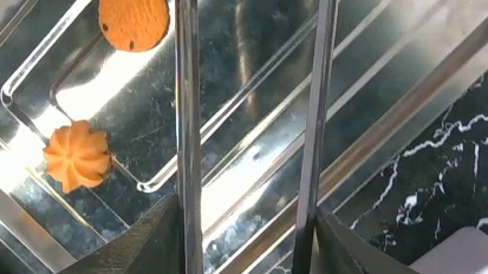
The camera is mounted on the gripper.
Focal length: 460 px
If this image were projected onto a see-through screen, is the round yellow-orange biscuit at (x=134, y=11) on the left or right for viewers behind the screen? -> right
Which image direction, right or left, takes a centred tool away from the round yellow-orange biscuit? -> right
